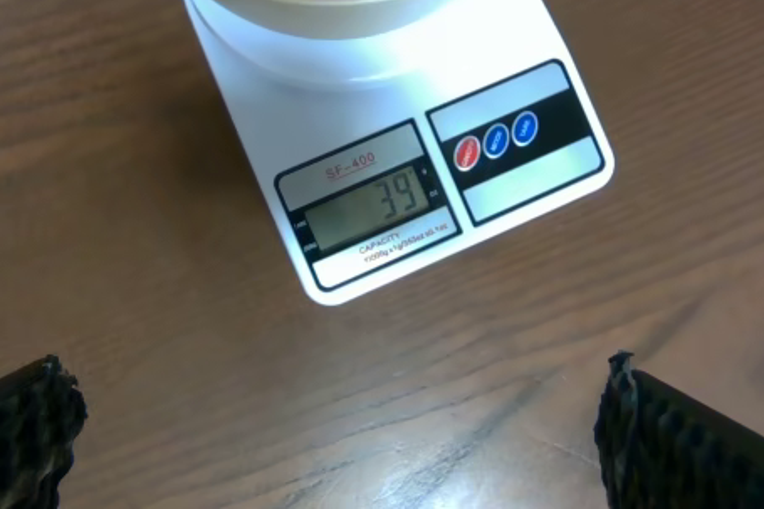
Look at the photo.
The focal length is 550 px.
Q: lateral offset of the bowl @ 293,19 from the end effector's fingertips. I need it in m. I'd say 0.016 meters to the left.
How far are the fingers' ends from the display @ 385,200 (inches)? 6.0 inches.
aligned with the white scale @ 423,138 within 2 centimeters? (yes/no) No
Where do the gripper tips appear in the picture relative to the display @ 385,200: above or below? The gripper tips appear below the display @ 385,200 in the picture.
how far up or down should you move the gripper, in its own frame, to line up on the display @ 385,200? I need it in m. It's 0.031 meters down.
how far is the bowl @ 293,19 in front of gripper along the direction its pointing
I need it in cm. Roughly 11.7 centimeters ahead of the tips.
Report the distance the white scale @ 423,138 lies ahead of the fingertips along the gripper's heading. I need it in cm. 16.1 centimeters.
